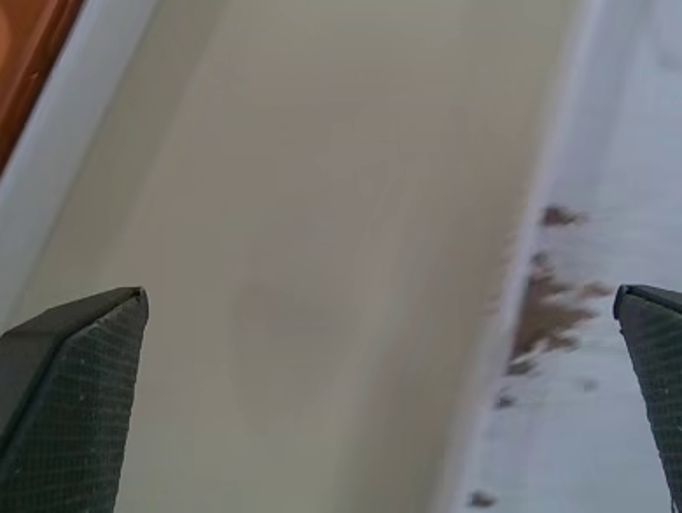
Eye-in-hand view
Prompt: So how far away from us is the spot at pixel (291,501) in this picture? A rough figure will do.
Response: 124 mm.

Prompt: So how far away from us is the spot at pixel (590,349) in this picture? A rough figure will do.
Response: 122 mm.

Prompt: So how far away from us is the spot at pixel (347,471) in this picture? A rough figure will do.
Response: 125 mm.

